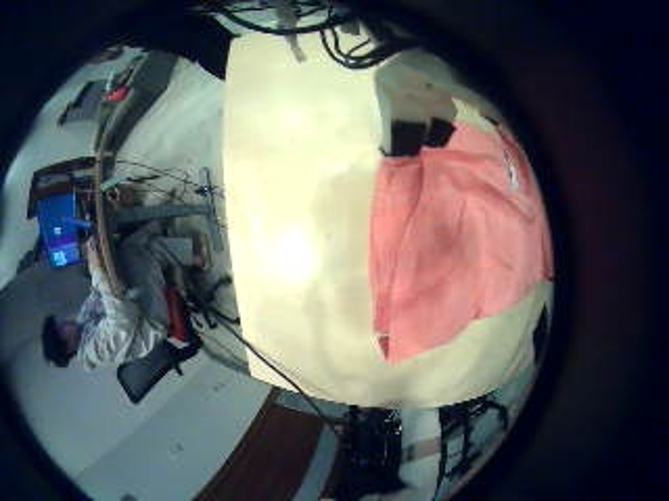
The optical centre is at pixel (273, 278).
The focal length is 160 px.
Prompt: So which is further, point <272, 418> or point <164, 380>? Use a full sentence.
Response: Between point <272, 418> and point <164, 380>, the greater distance from the camera belongs to point <164, 380>.

Prompt: Does point <254, 410> lie farther from the camera than point <210, 370>? Yes or no?
Response: No.

Prompt: I need the actual distance from point <155, 353> to point <199, 199>, not the on-screen one. Use a full sentence.
Response: The actual distance between point <155, 353> and point <199, 199> is close to 48 inches.

Prompt: In terms of distance from the camera, does point <155, 353> exceed point <199, 199>? Yes or no?
Response: No.

Prompt: Looking at this photo, what's the depth of point <191, 355>? Tell me briefly.
Response: The z-distance from the camera to point <191, 355> is 38 inches.

